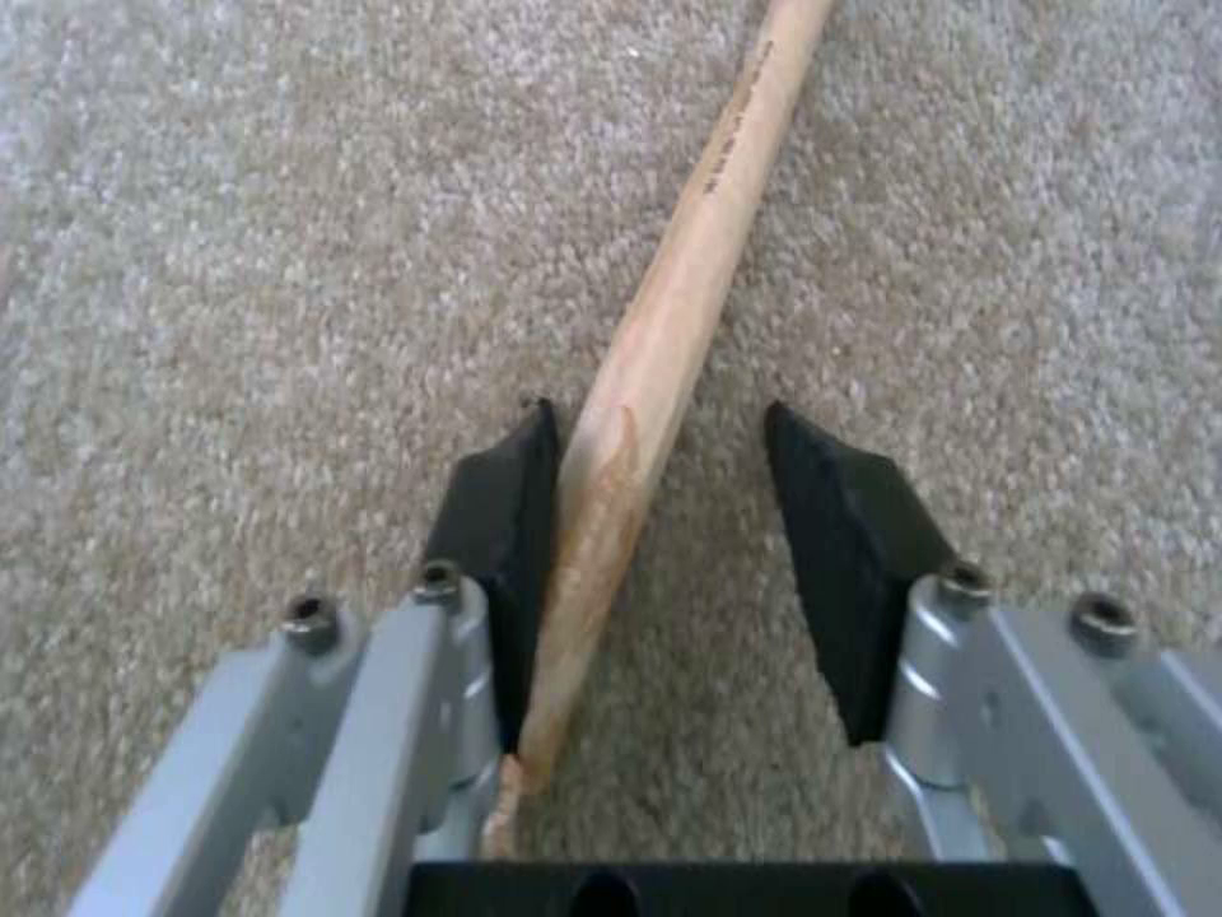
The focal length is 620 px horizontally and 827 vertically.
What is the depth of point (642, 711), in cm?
13.5
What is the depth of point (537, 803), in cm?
12.9
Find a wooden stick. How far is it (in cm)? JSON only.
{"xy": [713, 217], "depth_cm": 14.4}
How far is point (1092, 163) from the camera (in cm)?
16.7
